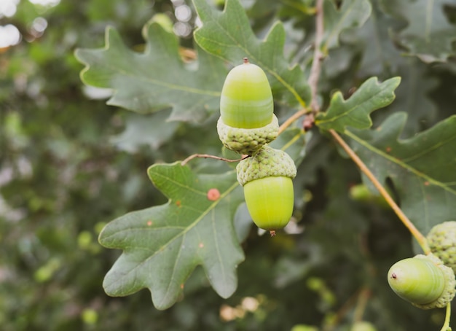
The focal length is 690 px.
- In the real world which is larger: the green acorn at (247, 110) or the acorn stem at (383, 194)?
a) the green acorn
b) the acorn stem
- b
- Set the gripper width for the acorn stem at (383, 194): how wide is it?
- 0.2 cm.
- How far from the camera would you say the acorn stem at (383, 194) is?
a) 2.7 cm
b) 12.2 cm
c) 25.9 cm
d) 5.8 cm
- c
- What's the as-the-crow-flies distance from the acorn cluster at (253, 142) to the acorn stem at (383, 194)?
a) 10.0 cm
b) 3.2 cm
c) 6.8 cm
d) 4.7 cm
- c
- In the real world, how wide is the green acorn at (247, 110)?
- 1.6 cm.
